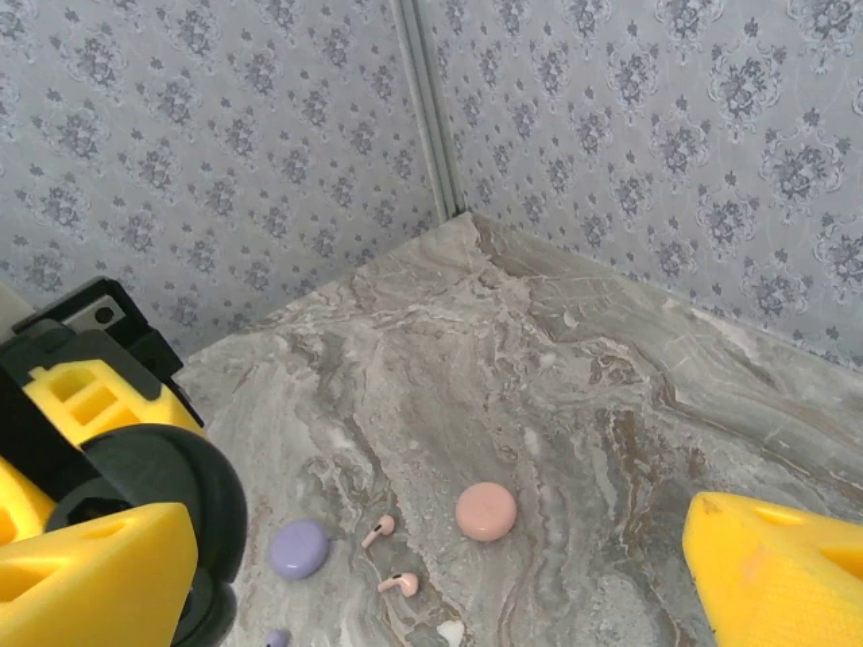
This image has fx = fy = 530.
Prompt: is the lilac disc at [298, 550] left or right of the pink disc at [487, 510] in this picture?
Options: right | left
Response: left

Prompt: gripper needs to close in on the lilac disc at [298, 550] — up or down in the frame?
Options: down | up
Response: down

